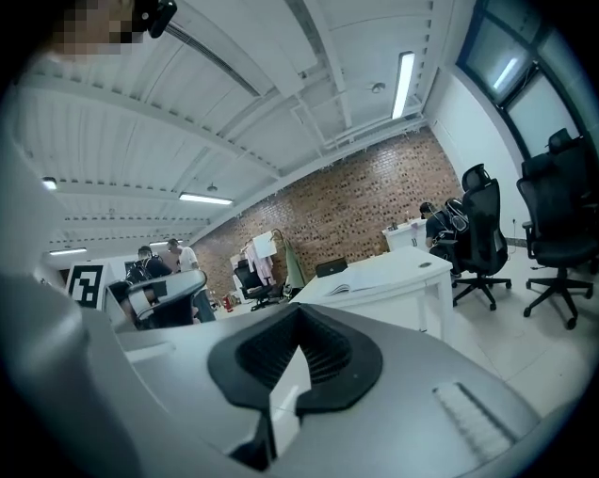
**Tell me how far into the scene pixel 270,222 sits, measured from the camera.**
About 3.38m from the camera.

**Find the distance between the book seen at 352,287 and pixel 357,204.**
That's roughly 2.27m.

